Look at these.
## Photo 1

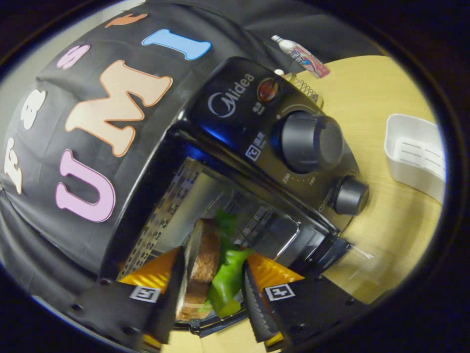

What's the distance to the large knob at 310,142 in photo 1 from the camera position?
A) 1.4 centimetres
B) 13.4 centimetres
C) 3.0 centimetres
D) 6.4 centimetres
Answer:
D
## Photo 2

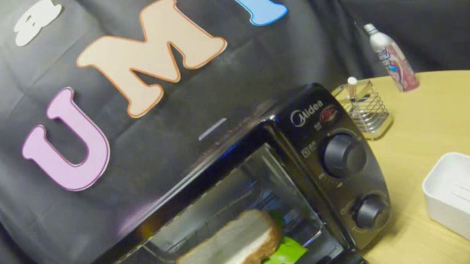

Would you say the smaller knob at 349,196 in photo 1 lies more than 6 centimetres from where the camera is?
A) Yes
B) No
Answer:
A
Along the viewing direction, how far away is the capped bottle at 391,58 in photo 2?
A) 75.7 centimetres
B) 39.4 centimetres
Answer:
B
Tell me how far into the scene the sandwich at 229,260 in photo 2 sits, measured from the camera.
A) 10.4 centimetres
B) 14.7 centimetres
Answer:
B
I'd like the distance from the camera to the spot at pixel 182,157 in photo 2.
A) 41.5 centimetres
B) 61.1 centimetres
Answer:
B
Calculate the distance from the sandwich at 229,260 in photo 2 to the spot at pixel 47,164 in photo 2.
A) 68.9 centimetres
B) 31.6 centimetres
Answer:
A
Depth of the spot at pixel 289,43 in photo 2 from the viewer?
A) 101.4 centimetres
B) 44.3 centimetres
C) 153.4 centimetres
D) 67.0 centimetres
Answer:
D
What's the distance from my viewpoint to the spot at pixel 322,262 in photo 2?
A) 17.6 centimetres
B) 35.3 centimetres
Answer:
A
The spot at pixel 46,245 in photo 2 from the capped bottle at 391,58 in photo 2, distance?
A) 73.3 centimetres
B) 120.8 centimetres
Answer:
B
